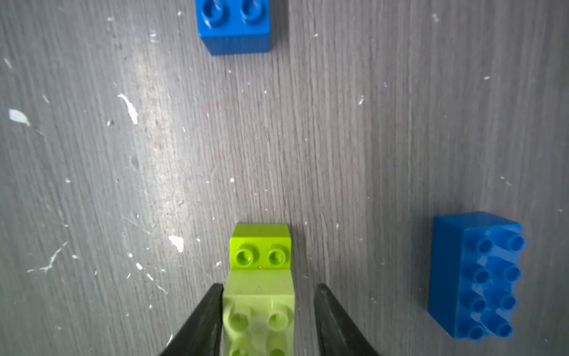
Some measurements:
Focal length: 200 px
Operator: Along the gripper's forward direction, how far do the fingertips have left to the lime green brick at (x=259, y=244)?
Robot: About 1.1 cm
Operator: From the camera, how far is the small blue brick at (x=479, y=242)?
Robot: About 10.1 cm
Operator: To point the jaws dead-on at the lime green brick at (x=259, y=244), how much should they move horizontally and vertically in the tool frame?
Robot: Left: 0.8 cm, up: 1.8 cm
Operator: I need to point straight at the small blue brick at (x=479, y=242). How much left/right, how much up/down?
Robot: Right: 10.3 cm, up: 1.6 cm
